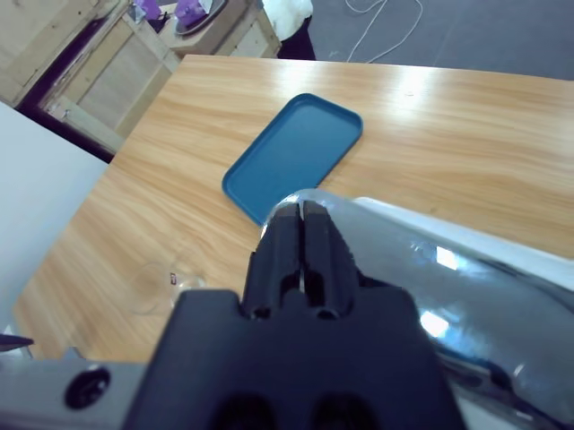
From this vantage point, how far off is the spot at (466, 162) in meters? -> 0.337
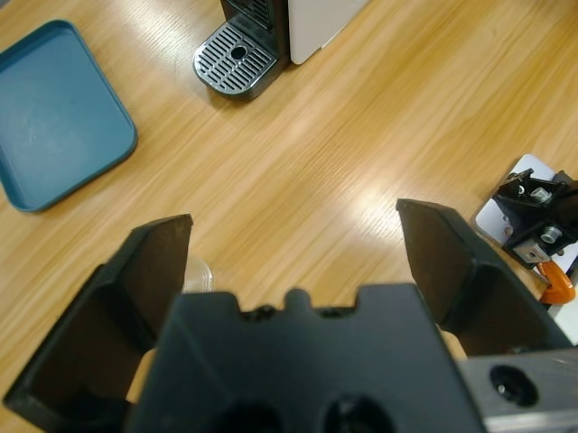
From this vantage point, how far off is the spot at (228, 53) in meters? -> 0.312
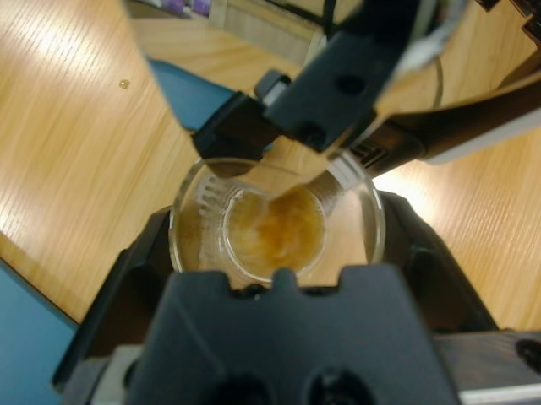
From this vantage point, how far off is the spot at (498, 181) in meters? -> 0.206
